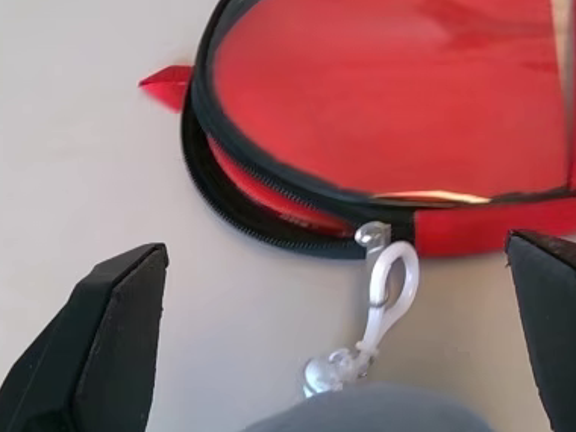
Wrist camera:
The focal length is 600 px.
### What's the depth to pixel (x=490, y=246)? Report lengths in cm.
21.5 centimeters

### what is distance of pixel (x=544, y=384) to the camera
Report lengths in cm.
10.4 centimeters

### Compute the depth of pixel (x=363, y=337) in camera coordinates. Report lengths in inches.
8.2 inches

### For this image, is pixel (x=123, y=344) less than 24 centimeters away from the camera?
Yes

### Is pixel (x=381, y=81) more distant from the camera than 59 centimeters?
No

